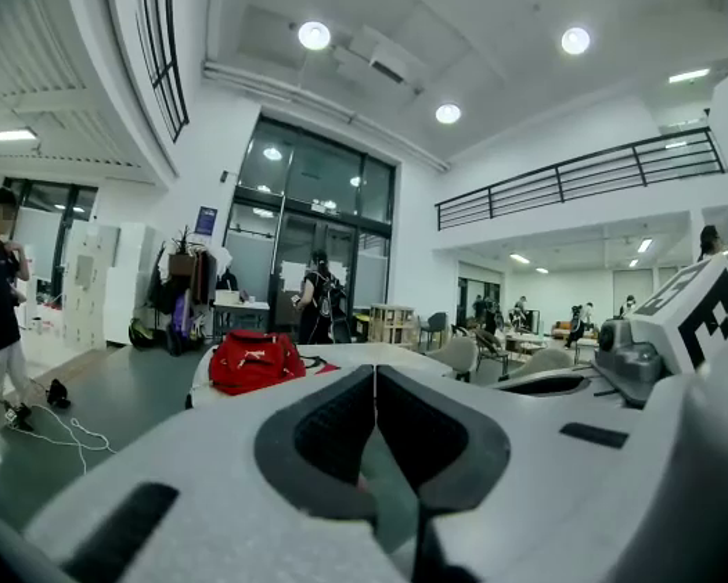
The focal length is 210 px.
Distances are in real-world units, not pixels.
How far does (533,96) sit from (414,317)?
16.962 ft

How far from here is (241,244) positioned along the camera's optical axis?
3.341m

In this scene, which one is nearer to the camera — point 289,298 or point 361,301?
point 289,298

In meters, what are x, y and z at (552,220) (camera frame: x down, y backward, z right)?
(-1.195, -2.851, 3.440)

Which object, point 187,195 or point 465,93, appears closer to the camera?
point 187,195

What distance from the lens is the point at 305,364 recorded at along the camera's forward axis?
954 mm

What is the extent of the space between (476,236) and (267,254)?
4.413 meters

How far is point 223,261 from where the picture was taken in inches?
110.38

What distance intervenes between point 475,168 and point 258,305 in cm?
557.0

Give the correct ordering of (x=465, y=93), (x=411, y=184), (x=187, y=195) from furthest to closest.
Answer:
(x=411, y=184) → (x=465, y=93) → (x=187, y=195)

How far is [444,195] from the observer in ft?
16.731

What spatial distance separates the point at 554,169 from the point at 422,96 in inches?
122.49

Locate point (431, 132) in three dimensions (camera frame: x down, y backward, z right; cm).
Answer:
(-400.5, -424.7, 169.0)

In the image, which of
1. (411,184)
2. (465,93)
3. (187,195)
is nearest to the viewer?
(187,195)

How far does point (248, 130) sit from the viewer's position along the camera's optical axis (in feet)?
9.539

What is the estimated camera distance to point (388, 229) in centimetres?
486.7

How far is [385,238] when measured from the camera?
16.194 feet

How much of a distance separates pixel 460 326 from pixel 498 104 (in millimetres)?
5876

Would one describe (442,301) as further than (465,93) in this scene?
Yes

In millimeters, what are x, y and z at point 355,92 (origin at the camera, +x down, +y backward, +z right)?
(-4156, -3257, -237)

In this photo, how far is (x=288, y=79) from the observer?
2.841 m

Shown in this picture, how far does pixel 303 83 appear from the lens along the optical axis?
2989 mm

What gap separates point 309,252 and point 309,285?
6.799 ft
